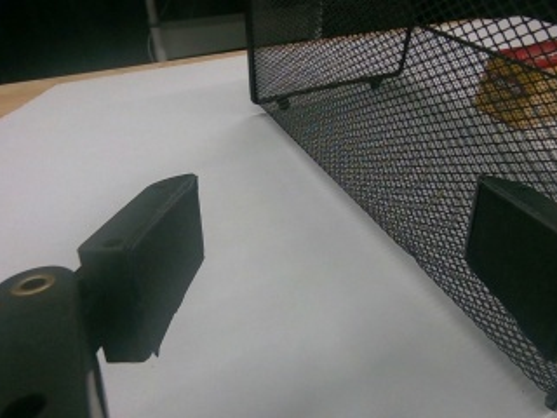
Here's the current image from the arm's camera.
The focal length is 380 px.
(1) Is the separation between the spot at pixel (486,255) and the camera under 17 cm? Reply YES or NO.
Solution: YES
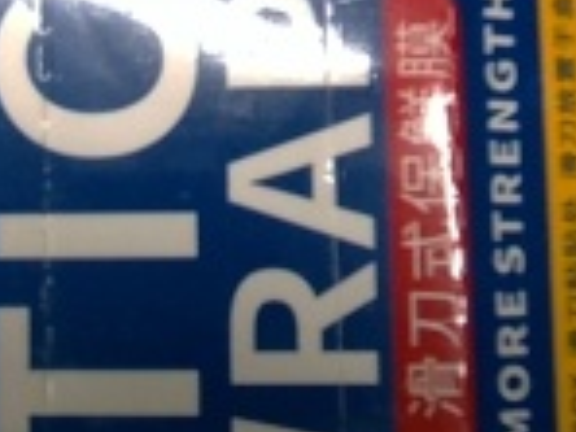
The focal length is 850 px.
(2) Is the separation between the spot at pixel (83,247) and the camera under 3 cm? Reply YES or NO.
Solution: NO
